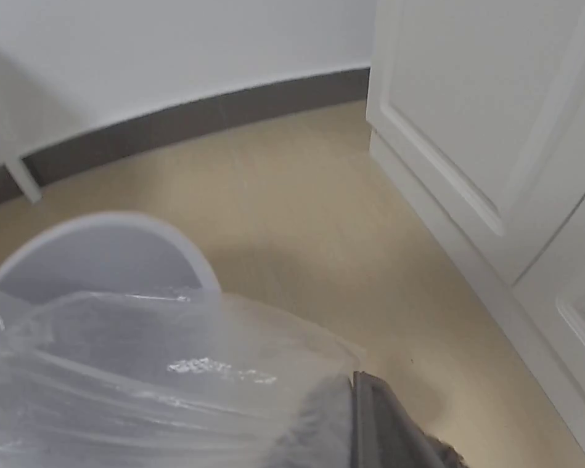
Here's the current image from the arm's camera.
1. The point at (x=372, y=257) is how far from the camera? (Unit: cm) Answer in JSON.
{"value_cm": 49}
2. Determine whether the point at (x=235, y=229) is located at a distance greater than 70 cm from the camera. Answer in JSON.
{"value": false}
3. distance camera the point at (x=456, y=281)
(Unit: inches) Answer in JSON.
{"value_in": 17}
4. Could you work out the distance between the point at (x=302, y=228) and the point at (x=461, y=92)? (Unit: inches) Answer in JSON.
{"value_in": 13}
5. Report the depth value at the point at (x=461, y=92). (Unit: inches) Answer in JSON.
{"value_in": 12}
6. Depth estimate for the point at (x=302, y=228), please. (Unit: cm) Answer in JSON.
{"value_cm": 53}
